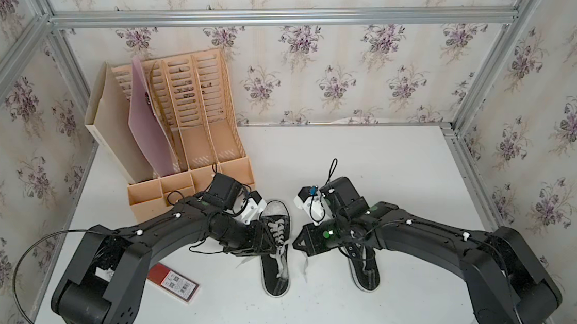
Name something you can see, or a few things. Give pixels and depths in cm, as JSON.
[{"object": "beige folder", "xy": [107, 117], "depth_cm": 87.7}, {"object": "red card", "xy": [165, 277], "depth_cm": 88.9}]
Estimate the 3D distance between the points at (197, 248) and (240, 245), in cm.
9.2
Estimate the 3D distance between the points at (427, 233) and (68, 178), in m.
0.966
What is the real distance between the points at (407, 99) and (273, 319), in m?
0.795
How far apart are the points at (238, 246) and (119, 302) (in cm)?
35.9
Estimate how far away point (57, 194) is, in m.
1.029
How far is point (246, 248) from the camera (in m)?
0.791
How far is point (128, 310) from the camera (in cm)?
47.8
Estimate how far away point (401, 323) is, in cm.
84.7
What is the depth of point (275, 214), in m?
0.974
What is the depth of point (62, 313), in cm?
47.7
